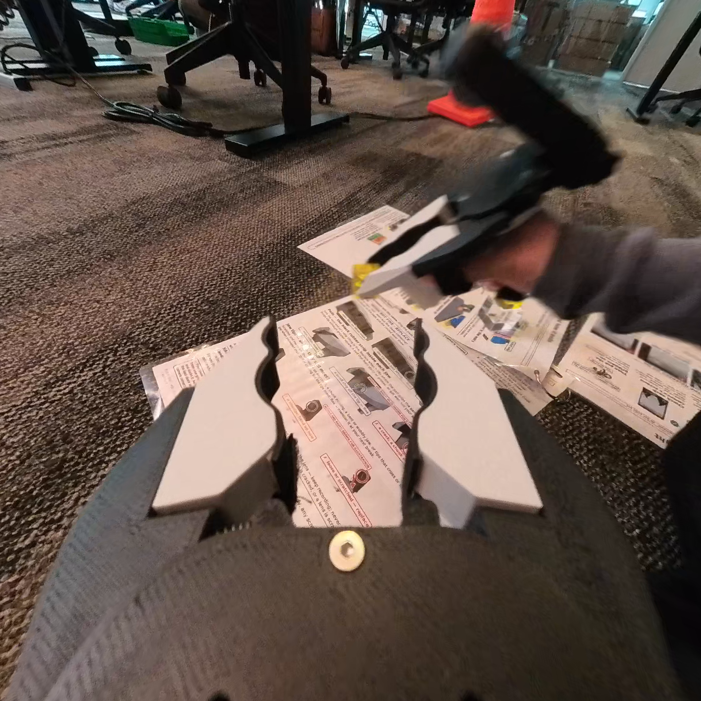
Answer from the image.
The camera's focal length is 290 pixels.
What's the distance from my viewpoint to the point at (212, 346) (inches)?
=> ~14.2 inches.
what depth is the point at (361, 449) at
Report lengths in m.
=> ~0.296 meters.
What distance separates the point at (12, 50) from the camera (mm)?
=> ~1335 millimeters.
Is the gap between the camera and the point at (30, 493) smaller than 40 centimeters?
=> Yes.
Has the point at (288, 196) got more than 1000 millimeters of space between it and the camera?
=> No.
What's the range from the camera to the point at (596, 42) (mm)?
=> ~4286 millimeters.
